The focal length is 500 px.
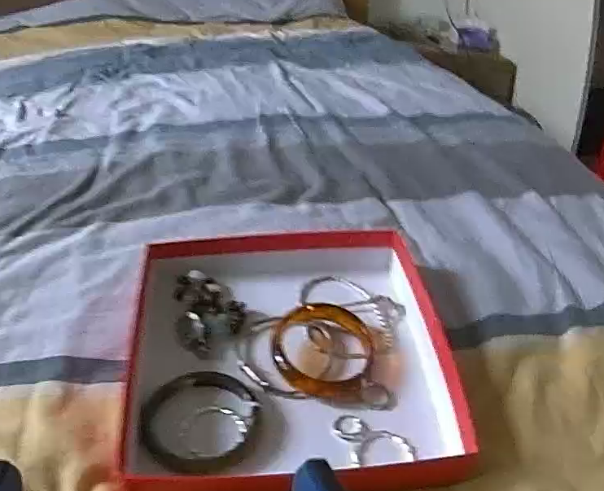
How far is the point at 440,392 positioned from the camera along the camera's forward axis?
12.36 inches

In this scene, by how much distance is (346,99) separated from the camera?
0.801 m

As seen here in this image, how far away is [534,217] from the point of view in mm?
509

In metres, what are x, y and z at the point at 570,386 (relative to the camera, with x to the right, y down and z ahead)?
(0.208, 0.090, 0.326)

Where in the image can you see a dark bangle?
(207, 418)

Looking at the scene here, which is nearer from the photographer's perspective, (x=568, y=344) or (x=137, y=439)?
(x=137, y=439)

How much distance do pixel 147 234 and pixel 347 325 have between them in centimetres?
21.4

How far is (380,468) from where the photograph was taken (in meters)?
0.242

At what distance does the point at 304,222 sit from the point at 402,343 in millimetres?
159

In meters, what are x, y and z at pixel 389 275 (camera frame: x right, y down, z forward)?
(0.074, 0.023, 0.419)

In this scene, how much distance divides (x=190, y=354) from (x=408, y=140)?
1.482 feet

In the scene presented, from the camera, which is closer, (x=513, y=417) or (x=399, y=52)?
(x=513, y=417)

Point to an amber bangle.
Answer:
[321, 348]

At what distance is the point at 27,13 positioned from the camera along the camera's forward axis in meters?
1.329

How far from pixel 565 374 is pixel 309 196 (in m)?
0.297

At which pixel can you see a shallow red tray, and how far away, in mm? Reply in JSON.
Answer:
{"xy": [247, 487], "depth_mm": 236}

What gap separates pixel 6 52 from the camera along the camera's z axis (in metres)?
1.198

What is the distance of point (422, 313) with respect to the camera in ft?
1.159

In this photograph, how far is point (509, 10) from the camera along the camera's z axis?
1660 millimetres

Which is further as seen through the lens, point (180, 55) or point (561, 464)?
point (180, 55)

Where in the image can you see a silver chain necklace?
(384, 324)
